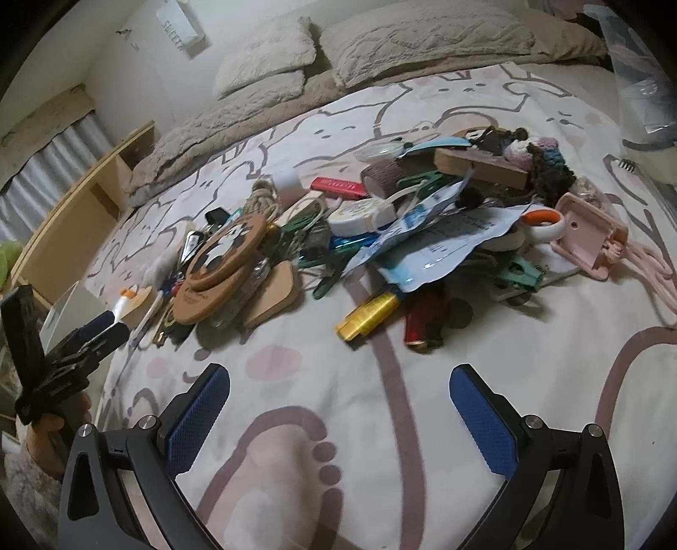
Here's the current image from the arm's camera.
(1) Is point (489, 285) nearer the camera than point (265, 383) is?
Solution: yep
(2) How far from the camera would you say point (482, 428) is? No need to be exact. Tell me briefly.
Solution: Maybe 0.08 metres.
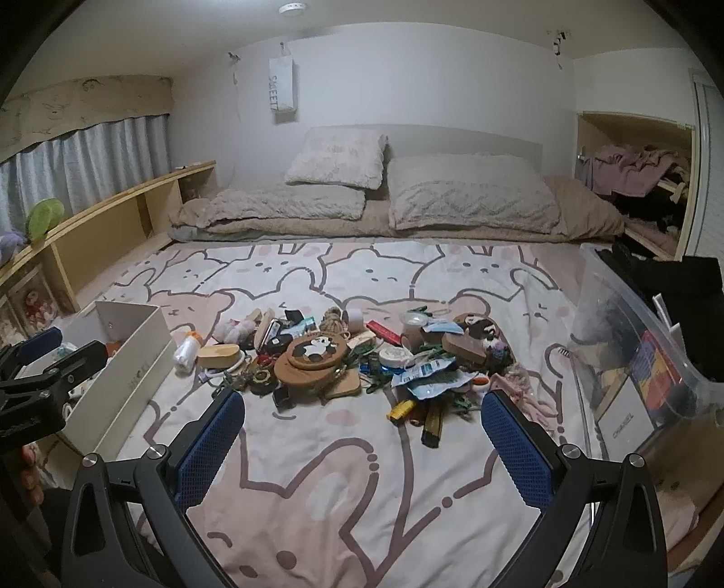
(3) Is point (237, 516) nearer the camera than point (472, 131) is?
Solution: yep
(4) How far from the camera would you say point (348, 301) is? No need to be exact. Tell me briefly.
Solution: Maybe 0.61 metres.
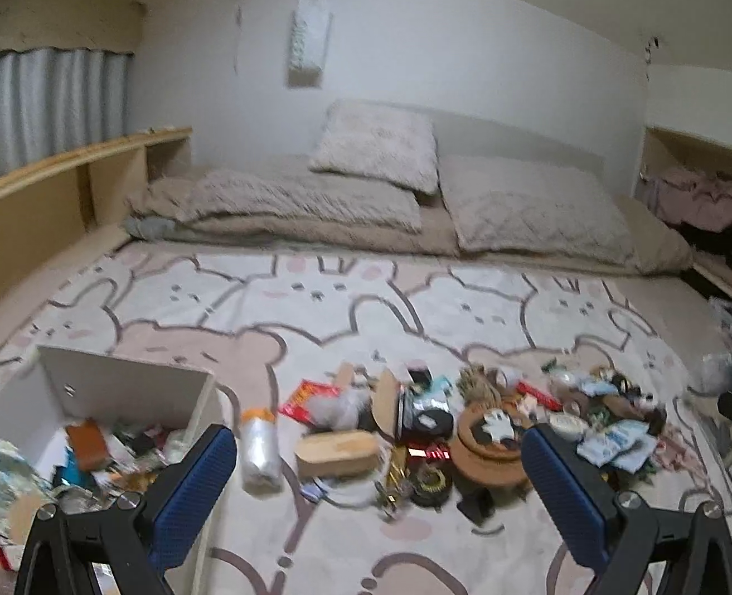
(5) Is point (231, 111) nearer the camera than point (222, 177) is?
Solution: nope
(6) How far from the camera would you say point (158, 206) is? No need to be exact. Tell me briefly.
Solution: Maybe 0.82 metres.
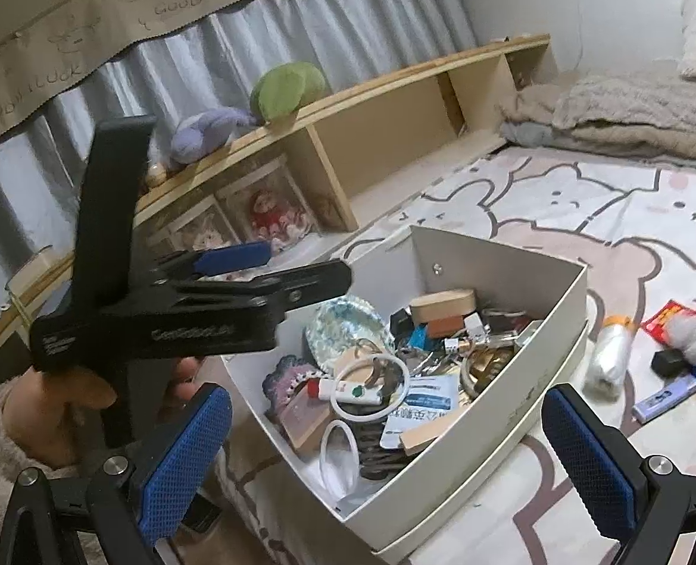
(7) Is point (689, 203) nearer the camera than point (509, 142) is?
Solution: yep
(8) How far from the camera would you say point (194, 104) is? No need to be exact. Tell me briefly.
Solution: Maybe 0.81 metres.
